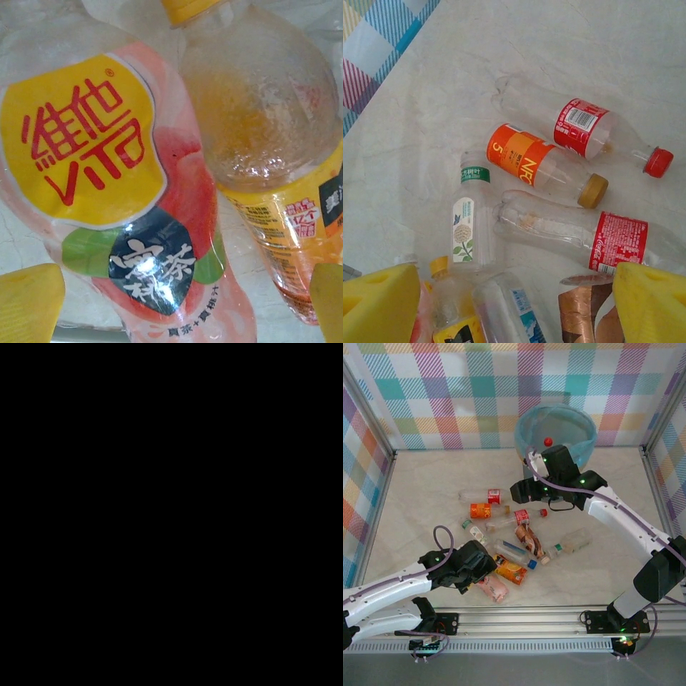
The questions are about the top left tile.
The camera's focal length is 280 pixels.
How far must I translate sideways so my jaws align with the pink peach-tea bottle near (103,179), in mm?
About 20 millimetres left.

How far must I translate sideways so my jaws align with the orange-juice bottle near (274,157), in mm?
About 33 millimetres right.

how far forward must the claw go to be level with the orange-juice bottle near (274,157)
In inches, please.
1.1 inches.

